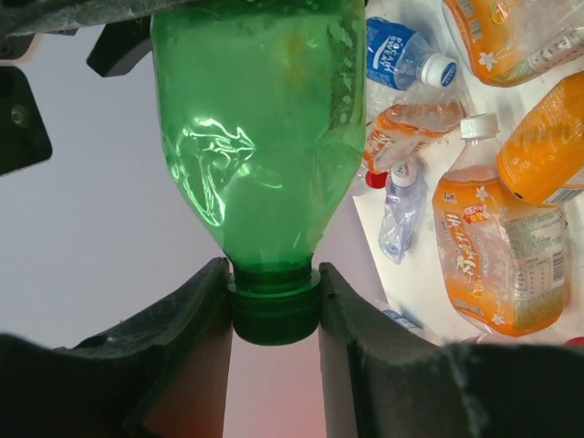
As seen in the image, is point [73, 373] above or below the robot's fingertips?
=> Below
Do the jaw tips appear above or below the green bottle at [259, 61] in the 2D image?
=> Below
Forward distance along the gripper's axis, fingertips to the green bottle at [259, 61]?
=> 0.7 centimeters
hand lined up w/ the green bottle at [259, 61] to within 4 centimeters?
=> No
